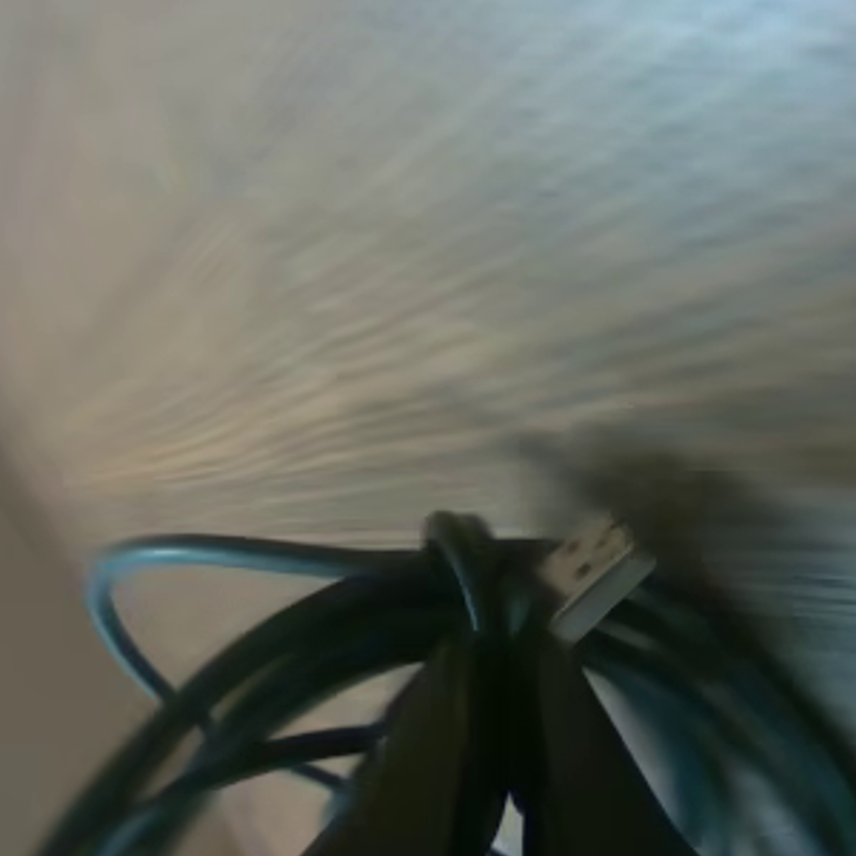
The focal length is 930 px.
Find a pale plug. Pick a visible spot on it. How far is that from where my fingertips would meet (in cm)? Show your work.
Where the fingertips would meet: at (508, 682), depth ≈ 9.5 cm
Pale plug: at (589, 566), depth ≈ 10.6 cm
Forward = object depth - fingertip depth = 10.6 - 9.5 = 1.1 cm
Right of the fingertips ≈ 0.9 cm
Down from the fingertips ≈ -0.9 cm
Distance = sqrt(forward^2 + right^2 + down^2) = sqrt(1.1^2 + 0.9^2 + (-0.9)^2) = 1.7 cm
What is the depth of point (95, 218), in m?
0.22
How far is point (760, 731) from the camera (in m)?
0.10
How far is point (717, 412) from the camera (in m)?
0.09
